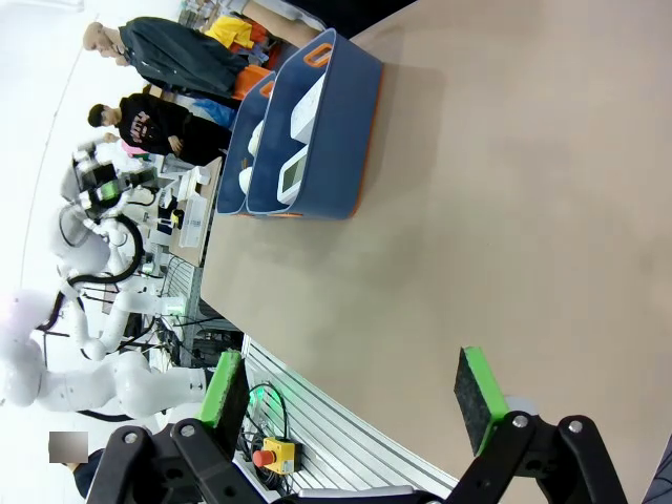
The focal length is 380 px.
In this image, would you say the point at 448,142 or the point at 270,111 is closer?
the point at 448,142

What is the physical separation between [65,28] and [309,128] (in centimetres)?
568.6

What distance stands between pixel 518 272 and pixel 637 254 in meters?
0.11

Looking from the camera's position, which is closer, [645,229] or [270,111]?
[645,229]

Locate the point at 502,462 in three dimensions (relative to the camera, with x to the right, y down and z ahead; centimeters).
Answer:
(4.0, 5.0, 7.8)

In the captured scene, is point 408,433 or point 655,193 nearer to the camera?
point 655,193

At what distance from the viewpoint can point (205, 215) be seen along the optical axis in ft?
6.54

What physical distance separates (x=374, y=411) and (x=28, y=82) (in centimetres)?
577.3

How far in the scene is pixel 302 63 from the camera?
0.59 m

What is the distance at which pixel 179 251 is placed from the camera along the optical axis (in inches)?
91.84

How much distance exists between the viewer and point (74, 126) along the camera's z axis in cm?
403.3

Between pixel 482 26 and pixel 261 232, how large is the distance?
0.58 m

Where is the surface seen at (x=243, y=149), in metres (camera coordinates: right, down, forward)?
(-0.207, -0.244, 0.802)

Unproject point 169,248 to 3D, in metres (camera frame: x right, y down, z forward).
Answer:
(-1.202, -0.084, 2.561)

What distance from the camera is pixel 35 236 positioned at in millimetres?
3883

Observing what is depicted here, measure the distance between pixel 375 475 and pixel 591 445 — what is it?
62.3 centimetres

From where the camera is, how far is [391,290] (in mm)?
440

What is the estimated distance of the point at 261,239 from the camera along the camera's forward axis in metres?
0.78

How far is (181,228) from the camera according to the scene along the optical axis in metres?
2.39

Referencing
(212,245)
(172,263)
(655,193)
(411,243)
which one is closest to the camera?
(655,193)

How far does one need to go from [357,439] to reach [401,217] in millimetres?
445

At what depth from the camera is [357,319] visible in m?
0.48

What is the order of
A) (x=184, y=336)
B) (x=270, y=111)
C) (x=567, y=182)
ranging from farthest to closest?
(x=184, y=336) → (x=270, y=111) → (x=567, y=182)
